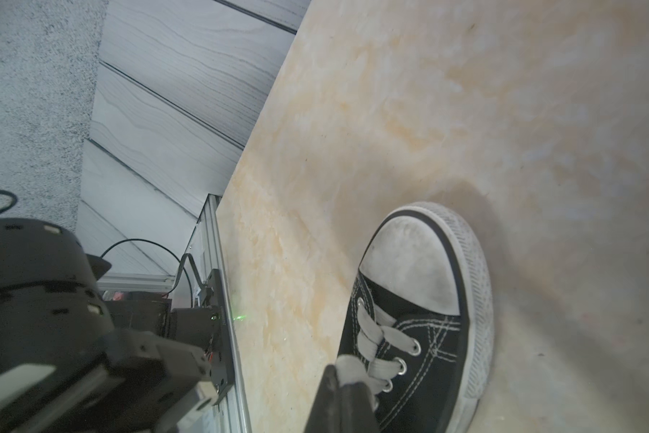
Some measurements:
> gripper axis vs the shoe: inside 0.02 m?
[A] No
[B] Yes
[A]
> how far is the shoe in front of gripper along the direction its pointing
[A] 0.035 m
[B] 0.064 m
[A]
